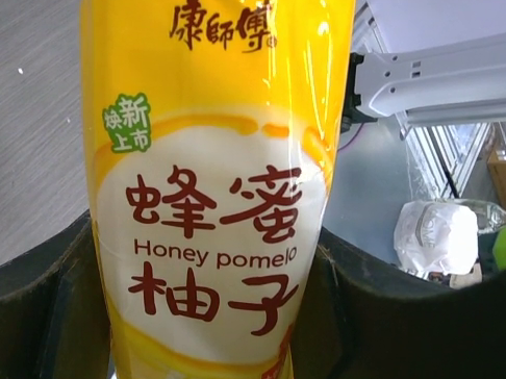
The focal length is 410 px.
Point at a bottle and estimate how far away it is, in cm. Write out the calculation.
Location: (494, 218)
Opposite edges: (482, 234), (485, 201)
Span in the image = sqrt((485 - 482)^2 + (234 - 201)^2) = 33 px
True span: about 6.5 cm
Distance = focal length * true span / span in the image = 410 * 6.5 / 33 = 80.8 cm
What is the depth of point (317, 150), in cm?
7.5
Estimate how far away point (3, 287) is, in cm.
7.0
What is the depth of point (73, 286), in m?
0.088
